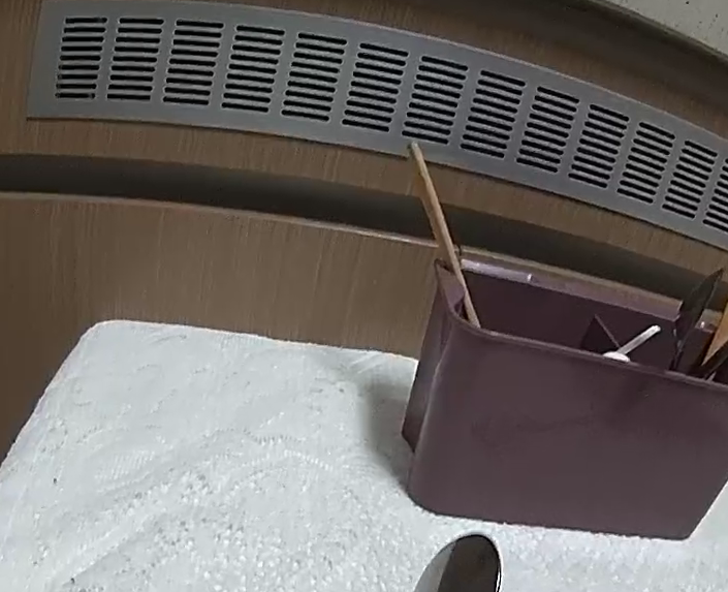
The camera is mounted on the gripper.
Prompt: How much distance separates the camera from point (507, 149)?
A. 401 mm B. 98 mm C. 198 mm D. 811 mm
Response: A.

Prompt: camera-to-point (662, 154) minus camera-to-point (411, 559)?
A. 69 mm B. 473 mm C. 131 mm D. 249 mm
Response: C.

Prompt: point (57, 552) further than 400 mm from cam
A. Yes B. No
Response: B.

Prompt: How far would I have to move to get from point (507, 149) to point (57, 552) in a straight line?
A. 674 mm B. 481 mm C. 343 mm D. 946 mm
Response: C.

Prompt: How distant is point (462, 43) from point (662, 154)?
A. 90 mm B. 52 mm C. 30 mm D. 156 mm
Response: D.

